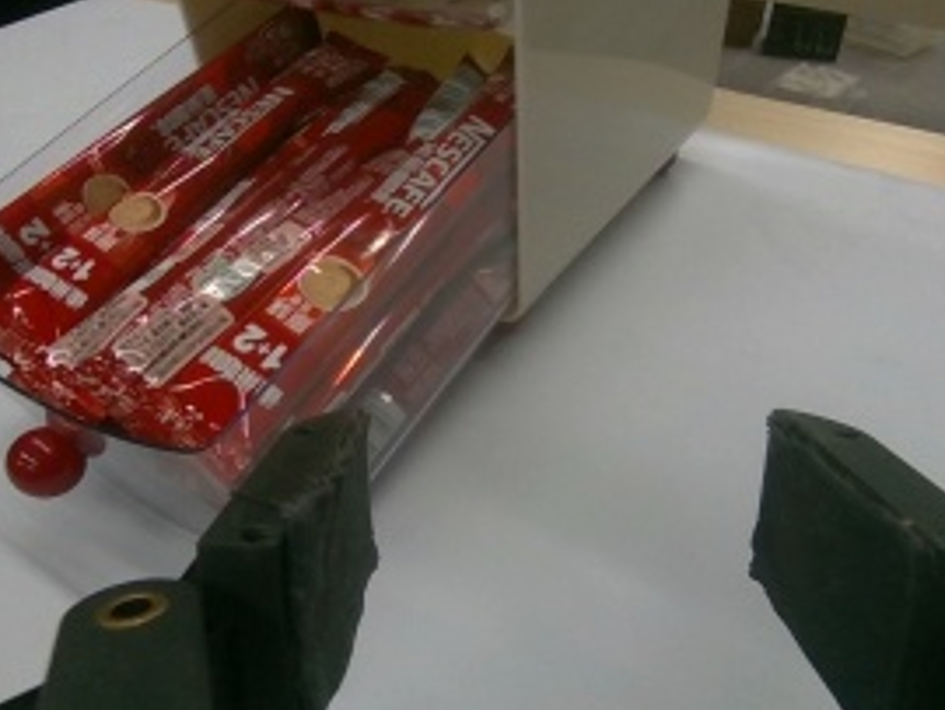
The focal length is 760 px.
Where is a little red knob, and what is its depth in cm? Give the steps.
Position in the image: (47, 459)
Endpoints: (47, 428), (47, 494)
Span in pixels = 494 - 428 = 66 px
Actual span ~ 1.6 cm
Depth = focal length * actual span / span in pixels = 760 * 1.6 / 66 = 18.4 cm
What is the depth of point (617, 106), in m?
0.24
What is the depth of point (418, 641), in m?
0.18
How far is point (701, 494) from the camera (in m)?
0.21
